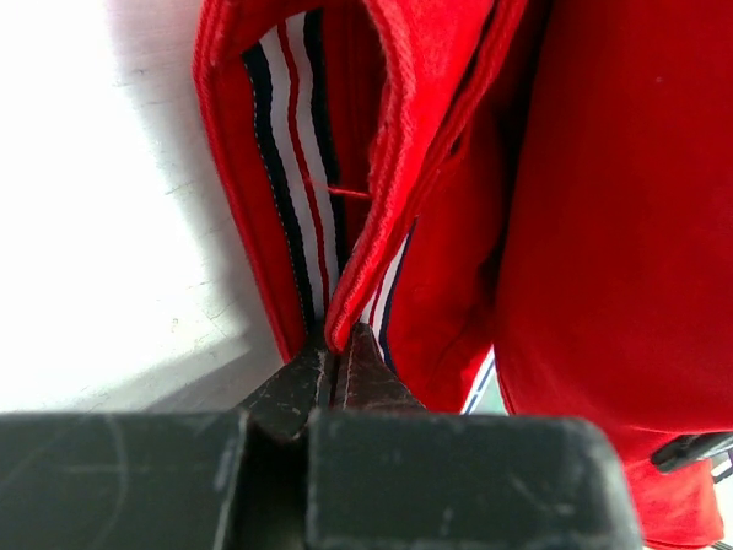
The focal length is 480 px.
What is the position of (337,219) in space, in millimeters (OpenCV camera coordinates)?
(-7, -14, 123)

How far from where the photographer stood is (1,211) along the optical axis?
65 millimetres

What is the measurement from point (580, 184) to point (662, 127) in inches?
0.95

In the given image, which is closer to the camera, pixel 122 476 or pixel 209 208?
pixel 122 476

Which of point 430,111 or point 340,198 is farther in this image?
point 340,198

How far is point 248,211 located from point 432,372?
0.107 m

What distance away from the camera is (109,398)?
0.298 ft

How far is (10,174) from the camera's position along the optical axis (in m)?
0.064

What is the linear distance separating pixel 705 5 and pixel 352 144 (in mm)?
71

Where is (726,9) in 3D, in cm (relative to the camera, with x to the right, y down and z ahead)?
(6.0, -4.5, 8.1)

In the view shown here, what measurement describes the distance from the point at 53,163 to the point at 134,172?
0.53 inches

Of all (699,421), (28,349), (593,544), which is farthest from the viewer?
(699,421)

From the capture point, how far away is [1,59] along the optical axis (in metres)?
0.060

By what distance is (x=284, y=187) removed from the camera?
0.108m

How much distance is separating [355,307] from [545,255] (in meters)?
0.058

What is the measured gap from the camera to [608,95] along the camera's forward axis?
0.101m

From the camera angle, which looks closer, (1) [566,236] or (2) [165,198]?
(2) [165,198]

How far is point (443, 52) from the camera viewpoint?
0.072 meters

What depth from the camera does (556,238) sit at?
0.417 feet

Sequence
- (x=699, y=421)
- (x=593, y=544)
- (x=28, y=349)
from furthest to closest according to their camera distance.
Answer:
(x=699, y=421), (x=28, y=349), (x=593, y=544)

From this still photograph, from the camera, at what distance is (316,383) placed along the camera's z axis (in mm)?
94

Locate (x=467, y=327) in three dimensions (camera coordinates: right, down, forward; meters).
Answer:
(0.038, 0.020, 0.184)
